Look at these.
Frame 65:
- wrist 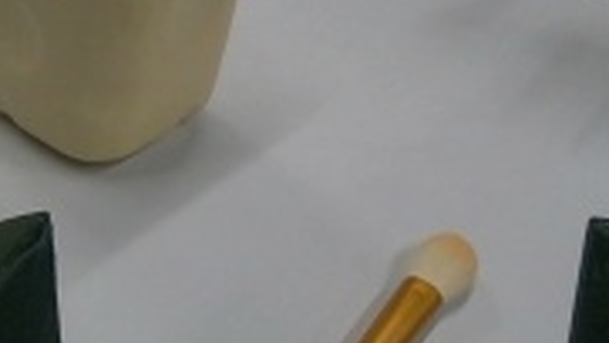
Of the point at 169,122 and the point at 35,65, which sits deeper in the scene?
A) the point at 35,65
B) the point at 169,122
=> B)
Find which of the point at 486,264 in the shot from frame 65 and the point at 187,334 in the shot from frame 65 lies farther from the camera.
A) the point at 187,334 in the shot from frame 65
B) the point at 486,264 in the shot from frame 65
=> B)
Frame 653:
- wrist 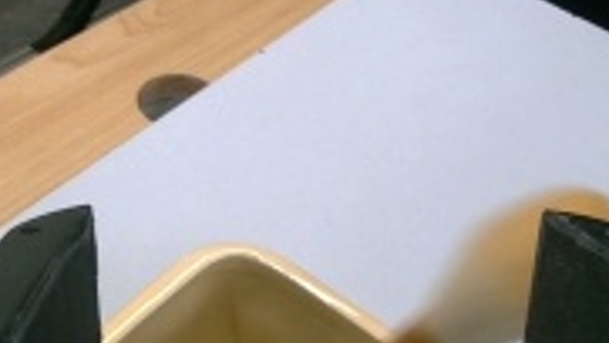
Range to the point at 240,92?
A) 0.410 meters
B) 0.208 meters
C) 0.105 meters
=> A)
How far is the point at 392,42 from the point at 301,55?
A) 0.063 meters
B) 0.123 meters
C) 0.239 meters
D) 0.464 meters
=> A)
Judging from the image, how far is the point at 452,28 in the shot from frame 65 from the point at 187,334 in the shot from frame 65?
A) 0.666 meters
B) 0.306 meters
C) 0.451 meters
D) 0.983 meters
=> B)
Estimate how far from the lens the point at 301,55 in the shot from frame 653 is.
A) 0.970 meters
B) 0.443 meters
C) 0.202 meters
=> B)
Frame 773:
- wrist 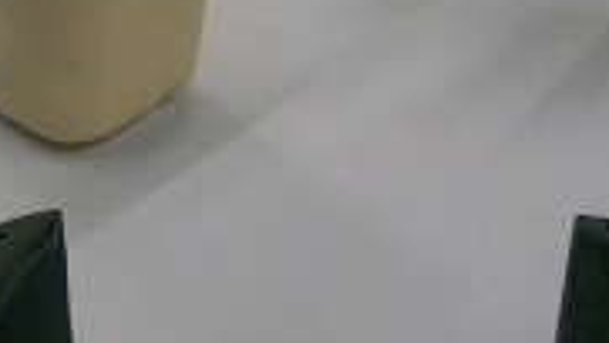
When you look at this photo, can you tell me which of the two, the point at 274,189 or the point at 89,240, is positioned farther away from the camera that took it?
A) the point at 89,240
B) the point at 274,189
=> B)
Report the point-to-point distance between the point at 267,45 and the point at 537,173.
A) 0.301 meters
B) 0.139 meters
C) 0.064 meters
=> B)
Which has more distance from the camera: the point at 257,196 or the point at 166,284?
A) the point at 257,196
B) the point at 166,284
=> A)
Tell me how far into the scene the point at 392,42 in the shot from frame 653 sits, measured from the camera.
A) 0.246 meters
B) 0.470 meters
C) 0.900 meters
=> B)
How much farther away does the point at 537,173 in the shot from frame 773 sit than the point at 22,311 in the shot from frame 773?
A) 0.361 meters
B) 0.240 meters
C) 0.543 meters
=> B)
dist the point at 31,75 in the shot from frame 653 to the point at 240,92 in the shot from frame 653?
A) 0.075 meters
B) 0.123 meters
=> B)
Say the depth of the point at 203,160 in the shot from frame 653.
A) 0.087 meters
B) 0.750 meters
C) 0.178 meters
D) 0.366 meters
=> D)
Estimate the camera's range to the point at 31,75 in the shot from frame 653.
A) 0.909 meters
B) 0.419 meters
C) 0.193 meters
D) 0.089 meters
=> B)
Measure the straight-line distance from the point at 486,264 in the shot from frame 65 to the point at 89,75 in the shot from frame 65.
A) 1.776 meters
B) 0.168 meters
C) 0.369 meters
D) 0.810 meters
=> B)
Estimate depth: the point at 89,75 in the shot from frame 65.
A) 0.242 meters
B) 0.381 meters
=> A)
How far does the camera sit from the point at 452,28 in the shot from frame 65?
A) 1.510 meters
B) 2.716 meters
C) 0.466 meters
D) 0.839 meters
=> C)
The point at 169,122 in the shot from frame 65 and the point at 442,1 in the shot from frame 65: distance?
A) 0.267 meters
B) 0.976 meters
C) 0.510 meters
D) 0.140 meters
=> A)
